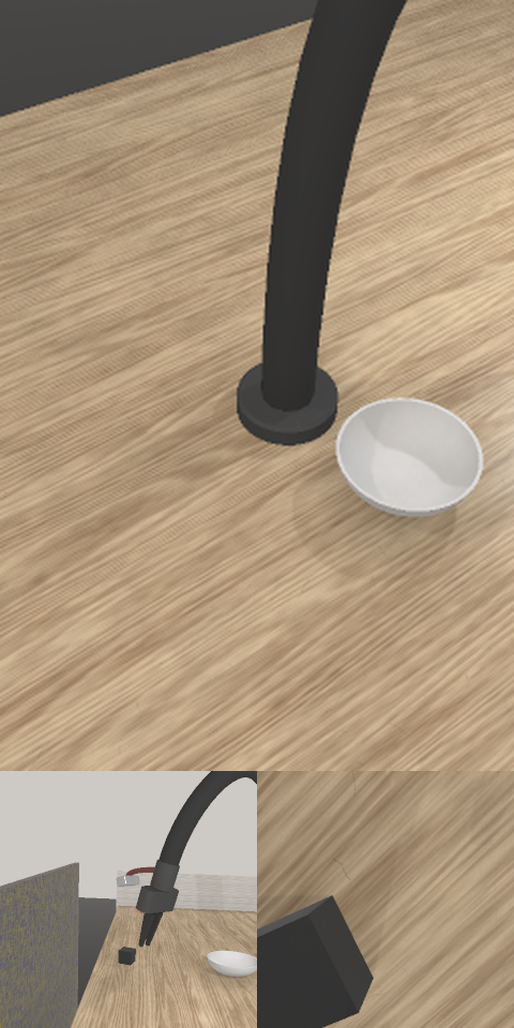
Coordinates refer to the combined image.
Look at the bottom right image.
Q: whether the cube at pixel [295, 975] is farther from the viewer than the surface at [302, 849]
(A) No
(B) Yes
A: (A)
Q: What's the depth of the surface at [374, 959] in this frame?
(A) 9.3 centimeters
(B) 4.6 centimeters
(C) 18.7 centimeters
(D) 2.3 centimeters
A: (C)
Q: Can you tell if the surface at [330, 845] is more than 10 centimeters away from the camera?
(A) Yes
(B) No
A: (A)
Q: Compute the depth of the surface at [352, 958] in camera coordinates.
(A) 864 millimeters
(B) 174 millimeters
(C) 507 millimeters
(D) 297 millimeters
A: (B)
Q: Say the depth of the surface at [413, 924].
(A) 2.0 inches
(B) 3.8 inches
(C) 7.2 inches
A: (C)
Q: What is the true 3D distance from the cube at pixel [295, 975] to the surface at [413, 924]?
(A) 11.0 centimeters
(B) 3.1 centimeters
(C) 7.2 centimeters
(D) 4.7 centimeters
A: (D)
